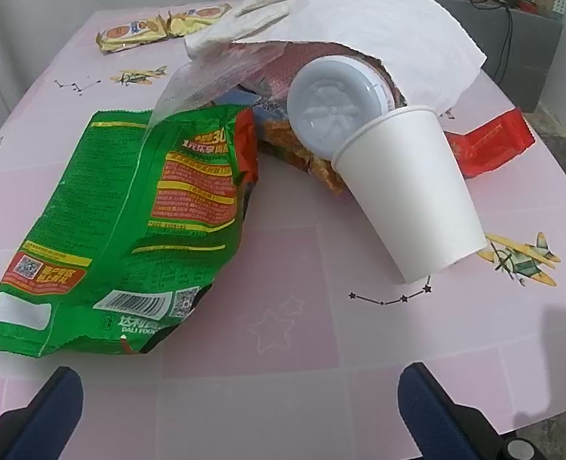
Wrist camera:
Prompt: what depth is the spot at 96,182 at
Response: 10.8 in

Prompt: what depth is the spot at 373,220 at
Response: 8.8 in

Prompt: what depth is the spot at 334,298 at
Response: 8.9 in

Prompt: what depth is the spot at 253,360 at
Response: 7.9 in

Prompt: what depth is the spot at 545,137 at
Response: 46.6 in

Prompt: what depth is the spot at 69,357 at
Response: 7.7 in

